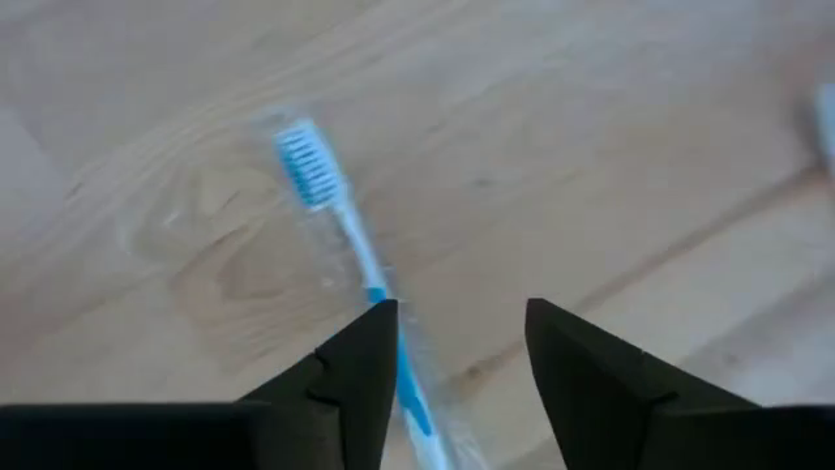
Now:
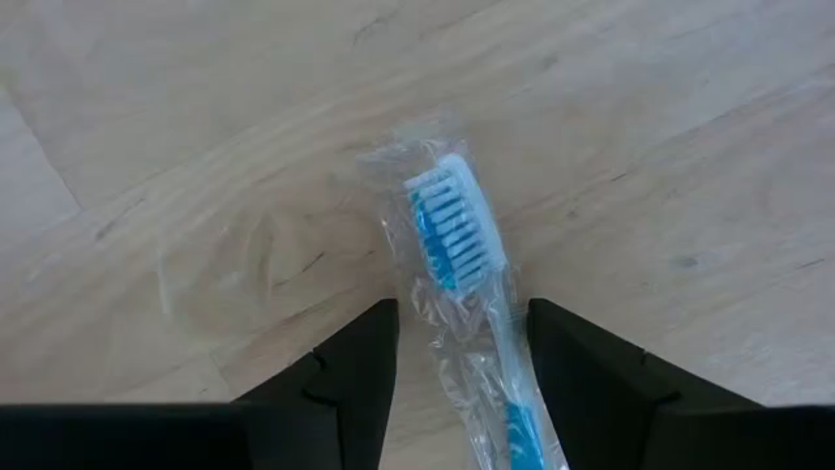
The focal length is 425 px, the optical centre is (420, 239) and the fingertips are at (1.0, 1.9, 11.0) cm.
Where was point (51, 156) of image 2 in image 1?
[37, 138]
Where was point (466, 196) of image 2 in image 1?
[313, 143]
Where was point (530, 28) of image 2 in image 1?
[360, 38]
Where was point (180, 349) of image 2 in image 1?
[135, 272]
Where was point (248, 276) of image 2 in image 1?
[184, 214]
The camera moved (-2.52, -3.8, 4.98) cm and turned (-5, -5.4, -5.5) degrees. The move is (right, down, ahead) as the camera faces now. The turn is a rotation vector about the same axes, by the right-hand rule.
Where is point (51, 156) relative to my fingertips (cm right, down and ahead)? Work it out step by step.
Same point in image 1: (37, 138)
Lens distortion: small
Without the rotation = (37, 138) rotated by (5, 5.4, 5.5) degrees = (107, 74)
Shift in y = 74 - 156 = -82 px
Pixels from centre = 74 - 239 = -165 px
Depth = (focal length * move down - pixels from centre * move ahead) / shift = (425 * (-3.8) - (-165) * 4.98) / (-82) = (-1615 - (-821.7)) / (-82) = -793.3 / (-82) = 9.7 cm
Right of the camera: about -8.6 cm
Down from the camera: about -1.9 cm
From the fingertips = (right, down, depth) - fingertips = (-8.6, -1.9, 9.7) - (1.0, 1.9, 11.0) = (-9.6, -3.8, -1.3) cm
Between the fingers? no
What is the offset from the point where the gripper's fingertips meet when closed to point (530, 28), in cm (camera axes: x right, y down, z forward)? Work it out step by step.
Same point in image 1: (360, 38)
Lens distortion: small
Without the rotation = (360, 38) rotated by (5, 5.4, 5.5) degrees = (421, -11)
Shift in x = 421 - 530 = -109 px
Pixels from centre = 421 - 420 = 1 px
Depth = (focal length * move right - pixels from centre * move ahead) / shift = (425 * (-2.52) - 1 * 4.98) / (-109) = (-1071 - 4.98) / (-109) = -1075.98 / (-109) = 9.9 cm
Right of the camera = (x - centre x) * depth / focal length = (530 - 420) * 9.9 / 425 = 2.6 cm
Down from the camera = (y - centre y) * depth / focal length = (28 - 239) * 9.9 / 425 = -4.9 cm
From the fingertips = (right, down, depth) - fingertips = (2.6, -4.9, 9.9) - (1.0, 1.9, 11.0) = (1.6, -6.8, -1.1) cm
Between the fingers? no
